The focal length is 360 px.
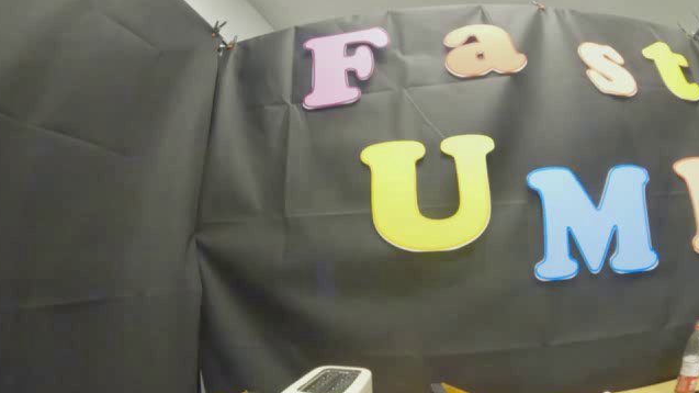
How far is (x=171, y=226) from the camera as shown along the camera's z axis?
888 millimetres

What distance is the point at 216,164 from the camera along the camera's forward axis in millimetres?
1081

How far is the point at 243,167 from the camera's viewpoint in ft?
3.520

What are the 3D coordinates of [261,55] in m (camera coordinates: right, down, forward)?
(-0.332, -0.635, 1.244)

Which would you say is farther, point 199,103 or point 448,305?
point 199,103

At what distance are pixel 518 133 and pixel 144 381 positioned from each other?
4.062 ft

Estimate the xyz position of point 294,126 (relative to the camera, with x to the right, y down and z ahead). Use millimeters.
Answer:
(-174, -259, 1107)

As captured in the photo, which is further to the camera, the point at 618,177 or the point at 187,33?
the point at 187,33

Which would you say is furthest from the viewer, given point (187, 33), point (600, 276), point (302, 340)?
point (187, 33)

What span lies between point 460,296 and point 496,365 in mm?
232

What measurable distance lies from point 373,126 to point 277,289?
60.9cm

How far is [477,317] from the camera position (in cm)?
79.1

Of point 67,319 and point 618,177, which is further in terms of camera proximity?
point 618,177

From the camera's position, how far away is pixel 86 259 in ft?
1.950

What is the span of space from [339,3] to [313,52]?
1.771 metres

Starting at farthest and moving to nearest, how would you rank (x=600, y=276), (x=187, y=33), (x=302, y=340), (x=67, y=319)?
1. (x=187, y=33)
2. (x=302, y=340)
3. (x=600, y=276)
4. (x=67, y=319)

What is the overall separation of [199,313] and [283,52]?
1.076m

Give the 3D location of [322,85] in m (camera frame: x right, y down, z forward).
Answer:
(-0.090, -0.434, 1.142)

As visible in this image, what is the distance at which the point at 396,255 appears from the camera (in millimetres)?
889

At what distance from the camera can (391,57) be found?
111.8cm

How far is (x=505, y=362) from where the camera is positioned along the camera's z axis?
0.736 meters

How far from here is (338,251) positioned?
931mm

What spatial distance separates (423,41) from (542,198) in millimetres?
725
